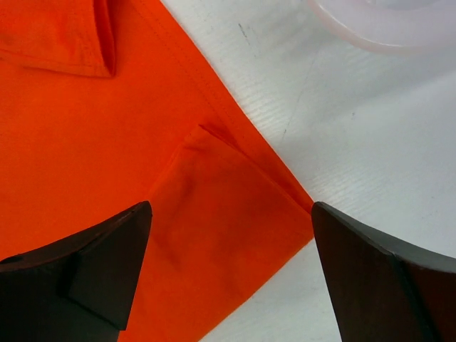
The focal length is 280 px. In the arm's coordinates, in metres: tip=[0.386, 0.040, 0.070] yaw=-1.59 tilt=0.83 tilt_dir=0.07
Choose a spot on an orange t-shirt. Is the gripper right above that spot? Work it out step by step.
Orange t-shirt: at (119, 117)
Spot straight below the gripper: (239, 195)
Gap right in the picture ≈ -0.089 m
Gap up in the picture ≈ 0.057 m
Picture right, in the arm's axes = (cos(yaw), sin(yaw)) = (cos(-1.59), sin(-1.59)) = (-0.019, -1.000)
Picture up, in the arm's axes = (-sin(yaw), cos(yaw)) = (1.000, -0.019)
Move = gap right · picture right + gap up · picture up = -0.089 · (-0.019, -1.000) + 0.057 · (1.000, -0.019) = (0.059, 0.088) m
Goal = tip + move = (0.386, 0.040) + (0.059, 0.088) = (0.445, 0.128) m
Distance to move = √(0.059² + 0.088²) = 0.106 m
Lined up (within 0.02 m)? 0.106 ≥ 0.02, so no
